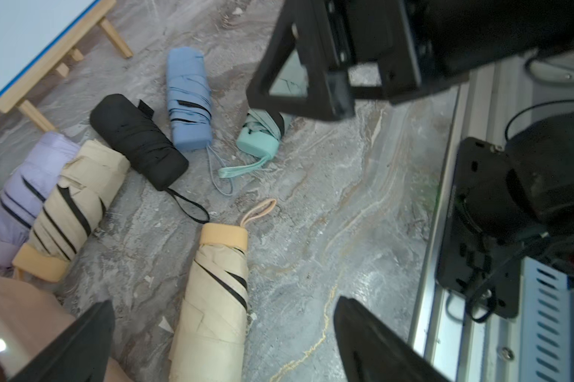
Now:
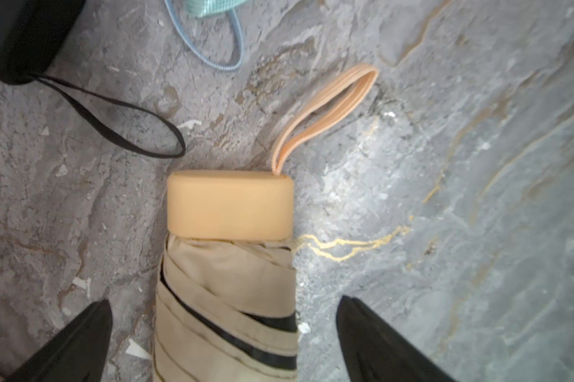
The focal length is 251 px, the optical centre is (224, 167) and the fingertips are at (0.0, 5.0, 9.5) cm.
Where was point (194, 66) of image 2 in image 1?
[217, 194]
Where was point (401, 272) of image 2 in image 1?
[297, 287]
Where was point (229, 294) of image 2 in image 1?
[220, 264]
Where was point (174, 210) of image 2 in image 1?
[204, 233]
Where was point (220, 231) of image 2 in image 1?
[221, 241]
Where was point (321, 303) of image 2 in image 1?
[262, 301]
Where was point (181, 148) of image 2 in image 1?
[208, 220]
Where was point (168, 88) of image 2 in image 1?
[206, 200]
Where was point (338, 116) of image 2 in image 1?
[264, 213]
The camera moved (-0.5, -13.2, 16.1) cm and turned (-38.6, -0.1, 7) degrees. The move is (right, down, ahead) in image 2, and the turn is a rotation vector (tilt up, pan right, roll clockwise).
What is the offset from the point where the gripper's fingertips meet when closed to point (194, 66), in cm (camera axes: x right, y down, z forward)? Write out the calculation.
Same point in image 1: (217, 194)
Lens distortion: small, but non-square pixels can throw off triangulation
Depth ~ 11.0 cm
Right of the camera ~ -1.3 cm
Down from the camera ~ -4.1 cm
From the fingertips = (right, down, depth) - fingertips = (-1.3, -4.1, 11.0) - (0.0, 5.0, 9.5) = (-1.3, -9.1, 1.5) cm
Between the fingers? no
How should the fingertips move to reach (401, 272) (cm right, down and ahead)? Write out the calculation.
Same point in image 1: (297, 287)
Lens distortion: small
With the camera's turn undone = (297, 287) rotated by (38.6, 0.1, -7) degrees = (296, 100)
Shift in y = 100 - 272 = -172 px
Pixels from centre = 100 - 167 = -67 px
Depth = (focal length * move down - pixels from centre * move ahead) / shift = (251 * (-13.2) - (-67) * 16.1) / (-172) = (-3313.2 - (-1078.7)) / (-172) = -2234.5 / (-172) = 13.0 cm
Right of the camera ~ 9.2 cm
Down from the camera ~ 5.1 cm
From the fingertips = (right, down, depth) - fingertips = (9.2, 5.1, 13.0) - (0.0, 5.0, 9.5) = (9.2, 0.1, 3.5) cm
Between the fingers? no
